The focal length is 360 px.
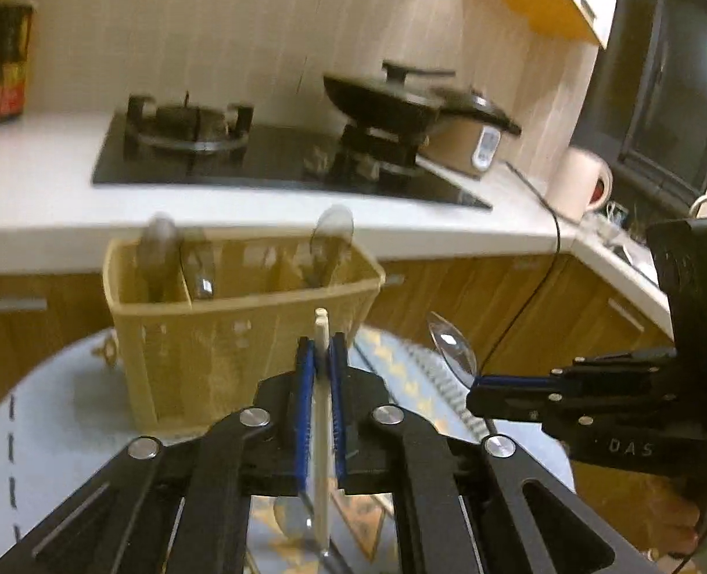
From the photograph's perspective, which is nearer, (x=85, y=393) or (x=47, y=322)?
(x=85, y=393)

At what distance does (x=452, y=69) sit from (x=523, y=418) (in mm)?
1190

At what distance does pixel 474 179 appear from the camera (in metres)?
0.96

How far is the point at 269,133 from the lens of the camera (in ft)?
2.15

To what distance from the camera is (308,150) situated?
61.8cm

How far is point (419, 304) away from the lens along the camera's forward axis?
2.069 feet

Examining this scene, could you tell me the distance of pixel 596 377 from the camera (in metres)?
0.17

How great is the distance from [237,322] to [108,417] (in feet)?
0.53

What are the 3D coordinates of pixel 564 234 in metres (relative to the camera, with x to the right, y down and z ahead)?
(0.568, -0.129, 0.829)

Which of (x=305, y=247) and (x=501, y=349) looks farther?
(x=501, y=349)

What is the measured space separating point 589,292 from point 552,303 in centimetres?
12.3

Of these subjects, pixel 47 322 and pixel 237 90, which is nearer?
pixel 47 322

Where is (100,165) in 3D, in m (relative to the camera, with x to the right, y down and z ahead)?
(-0.296, -0.139, 0.325)

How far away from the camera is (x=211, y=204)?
33.8 centimetres

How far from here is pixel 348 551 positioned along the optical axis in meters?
0.21

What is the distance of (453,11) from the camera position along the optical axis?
865 mm

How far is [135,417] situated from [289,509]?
0.14m
